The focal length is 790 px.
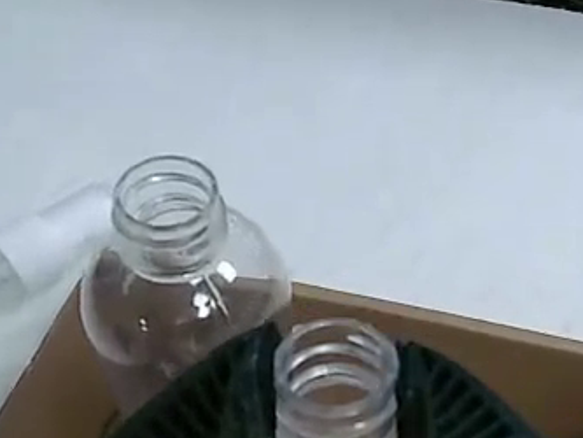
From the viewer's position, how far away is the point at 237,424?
0.115 metres

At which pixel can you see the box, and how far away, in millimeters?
[559, 356], 192 millimeters

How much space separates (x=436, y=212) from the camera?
321 millimetres

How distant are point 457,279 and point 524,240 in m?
0.036

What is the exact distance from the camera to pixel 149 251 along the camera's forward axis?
0.518ft

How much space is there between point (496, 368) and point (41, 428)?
0.120m

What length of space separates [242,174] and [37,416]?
15.5cm

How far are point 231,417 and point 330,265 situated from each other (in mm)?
189

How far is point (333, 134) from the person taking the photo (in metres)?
0.358

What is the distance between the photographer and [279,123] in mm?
363

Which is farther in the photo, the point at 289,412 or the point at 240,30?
the point at 240,30

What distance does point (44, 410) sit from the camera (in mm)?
211

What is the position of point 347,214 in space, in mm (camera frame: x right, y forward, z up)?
(23, 322, 2)

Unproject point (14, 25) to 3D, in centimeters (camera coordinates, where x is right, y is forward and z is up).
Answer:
(-13.8, 42.3, 9.7)

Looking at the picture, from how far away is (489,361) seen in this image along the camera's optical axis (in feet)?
0.660

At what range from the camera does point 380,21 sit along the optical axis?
0.420m

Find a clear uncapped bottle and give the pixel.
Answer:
(333,400)

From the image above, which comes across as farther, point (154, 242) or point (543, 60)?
point (543, 60)
